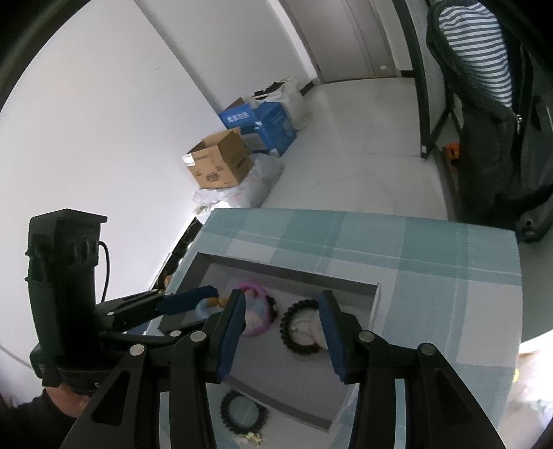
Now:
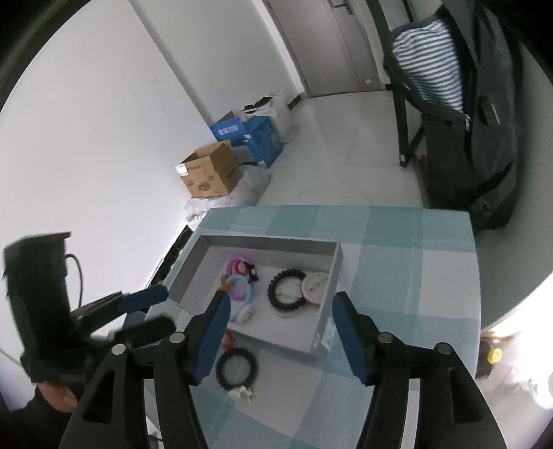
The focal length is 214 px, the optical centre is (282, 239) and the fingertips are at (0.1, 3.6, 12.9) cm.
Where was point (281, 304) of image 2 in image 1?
[296, 345]
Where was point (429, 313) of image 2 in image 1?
[468, 361]
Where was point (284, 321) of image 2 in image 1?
[299, 367]
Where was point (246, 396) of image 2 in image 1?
[254, 442]
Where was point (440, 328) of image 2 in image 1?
[478, 378]
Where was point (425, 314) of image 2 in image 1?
[463, 362]
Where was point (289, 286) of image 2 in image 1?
[306, 320]
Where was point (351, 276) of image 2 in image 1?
[384, 312]
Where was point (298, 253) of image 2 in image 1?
[322, 287]
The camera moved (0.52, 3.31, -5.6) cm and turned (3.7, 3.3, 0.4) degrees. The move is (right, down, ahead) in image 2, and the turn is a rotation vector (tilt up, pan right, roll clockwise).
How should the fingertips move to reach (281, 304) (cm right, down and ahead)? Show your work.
Same point in image 1: (296, 345)
Lens distortion: too large to triangulate
Depth ≈ 21.6 cm
Right of the camera ≈ -0.1 cm
Down from the camera ≈ 6.8 cm
Offset = (right, down, depth) - fingertips = (-0.1, 6.8, 21.6) - (0.1, 3.6, 12.9) = (-0.2, 3.2, 8.7) cm
If I closed now, would that point be between the fingertips? no
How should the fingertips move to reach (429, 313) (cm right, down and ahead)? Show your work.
Same point in image 1: (468, 361)
Lens distortion: too large to triangulate
Depth ≈ 15.7 cm
Right of the camera ≈ 13.8 cm
Down from the camera ≈ 7.0 cm
Offset = (right, down, depth) - fingertips = (13.8, 7.0, 15.7) - (0.1, 3.6, 12.9) = (13.7, 3.4, 2.8) cm
If I closed now, would that point be between the fingertips? no
